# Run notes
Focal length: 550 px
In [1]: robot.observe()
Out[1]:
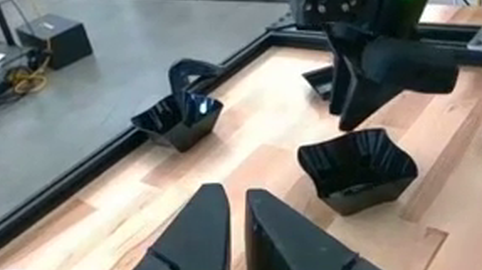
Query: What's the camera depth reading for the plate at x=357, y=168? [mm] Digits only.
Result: 510
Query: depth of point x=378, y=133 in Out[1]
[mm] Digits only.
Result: 516
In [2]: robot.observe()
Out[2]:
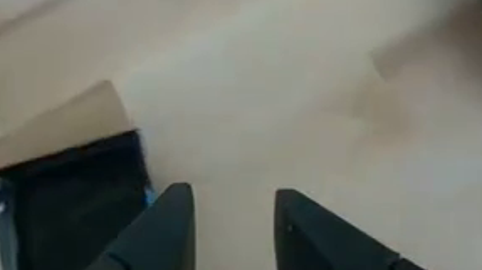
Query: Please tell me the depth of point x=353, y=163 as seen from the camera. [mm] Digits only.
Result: 207
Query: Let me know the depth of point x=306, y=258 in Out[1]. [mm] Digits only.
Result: 77
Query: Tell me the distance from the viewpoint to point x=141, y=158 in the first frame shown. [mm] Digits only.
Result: 629
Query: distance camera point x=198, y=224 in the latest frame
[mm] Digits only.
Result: 206
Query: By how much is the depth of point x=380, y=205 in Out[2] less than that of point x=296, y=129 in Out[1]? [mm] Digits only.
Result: 414
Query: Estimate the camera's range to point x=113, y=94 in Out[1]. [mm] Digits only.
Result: 2848
